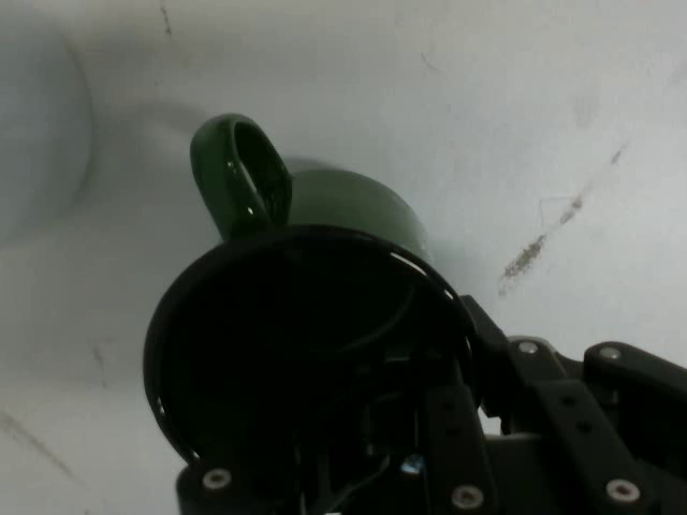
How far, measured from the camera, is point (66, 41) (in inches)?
9.60

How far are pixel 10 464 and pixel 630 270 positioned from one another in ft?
0.879

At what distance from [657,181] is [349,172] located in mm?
118

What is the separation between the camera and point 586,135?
0.248 m

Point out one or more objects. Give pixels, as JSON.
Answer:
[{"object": "mug", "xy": [311, 334]}]

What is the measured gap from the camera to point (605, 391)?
14.8 cm

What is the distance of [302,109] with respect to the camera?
0.247 meters

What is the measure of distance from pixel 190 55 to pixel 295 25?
0.134 ft

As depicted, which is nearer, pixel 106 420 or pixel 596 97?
pixel 596 97

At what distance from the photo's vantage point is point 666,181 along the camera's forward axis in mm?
251

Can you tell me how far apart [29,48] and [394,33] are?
13.4cm

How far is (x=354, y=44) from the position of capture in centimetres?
24.2

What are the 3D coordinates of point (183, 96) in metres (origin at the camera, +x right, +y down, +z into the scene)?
(-0.061, -0.061, 0.247)

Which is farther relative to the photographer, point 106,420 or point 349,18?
point 106,420

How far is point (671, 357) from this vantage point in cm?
26.4

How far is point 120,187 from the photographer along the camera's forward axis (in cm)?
25.4

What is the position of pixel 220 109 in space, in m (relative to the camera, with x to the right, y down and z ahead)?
(-0.047, -0.056, 0.248)
